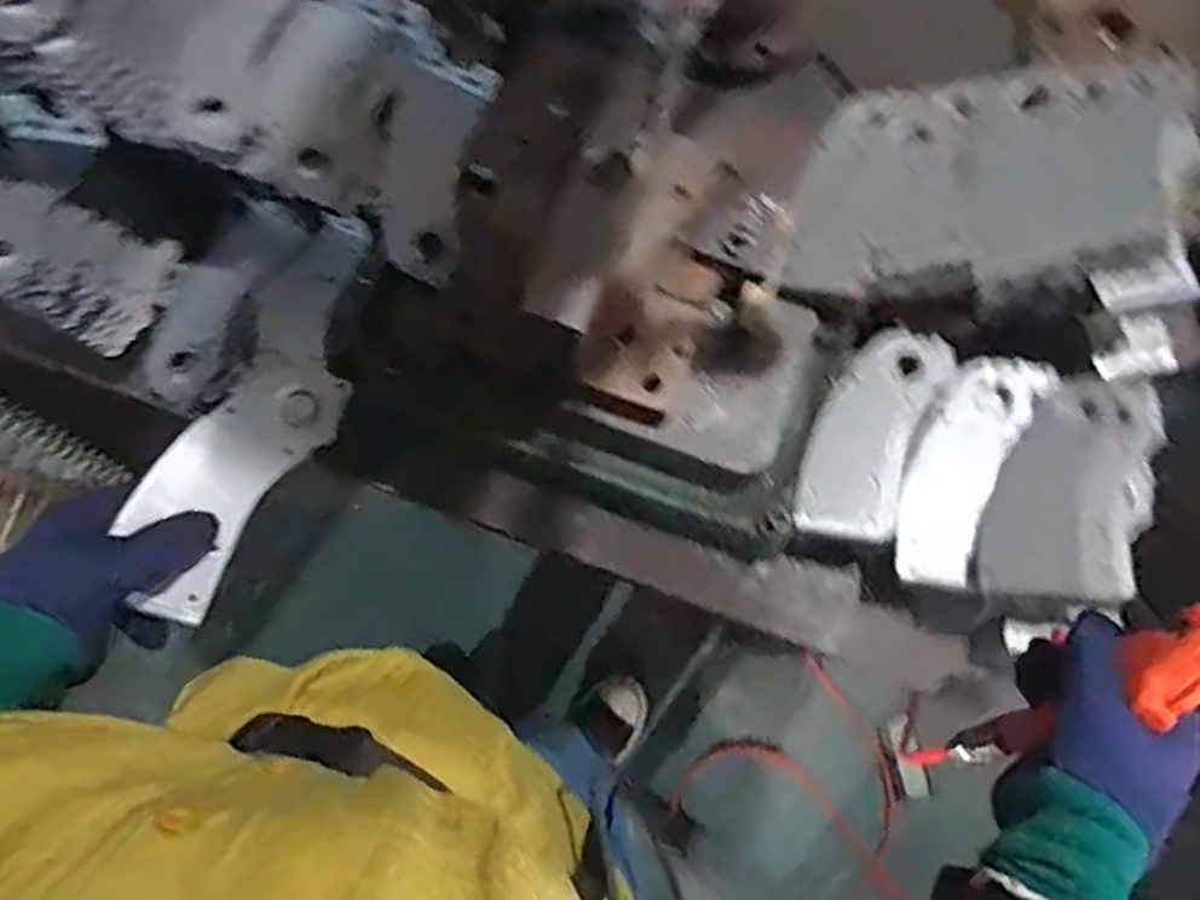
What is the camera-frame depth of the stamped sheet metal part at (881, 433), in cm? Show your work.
Edge pixels: (908, 330), (829, 536)
Real size across the view: about 16.7 cm
Size in the image = sqrt((908 - 829)^2 + (536 - 330)^2) = 221 px
Focal length: about 870 px
Depth = focal length * real size / size in the image = 870 * 16.7 / 221 = 65.7 cm
